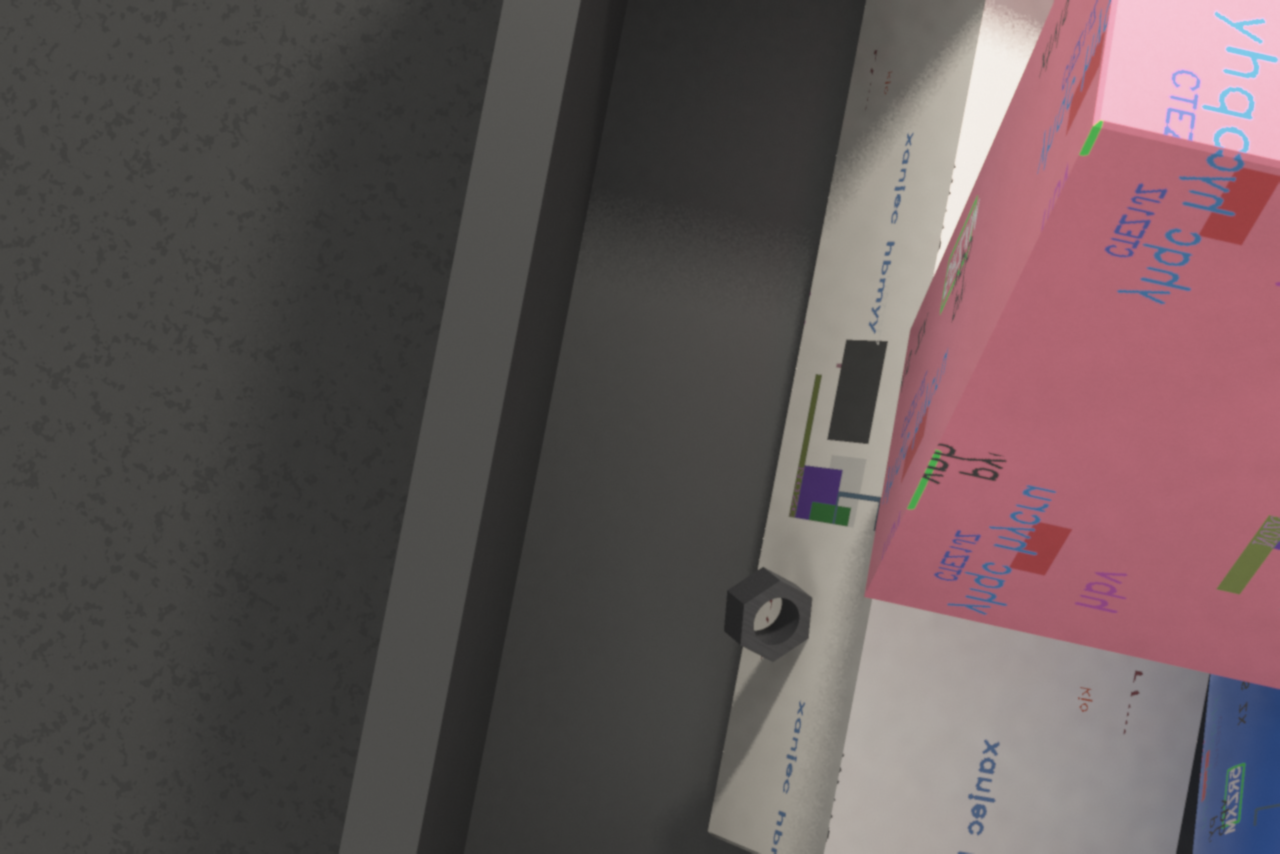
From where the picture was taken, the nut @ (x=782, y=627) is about 791 mm away.
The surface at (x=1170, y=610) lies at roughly 682 mm from the camera.
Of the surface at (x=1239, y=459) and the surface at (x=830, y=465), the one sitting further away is the surface at (x=830, y=465).
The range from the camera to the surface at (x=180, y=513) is 858 mm.
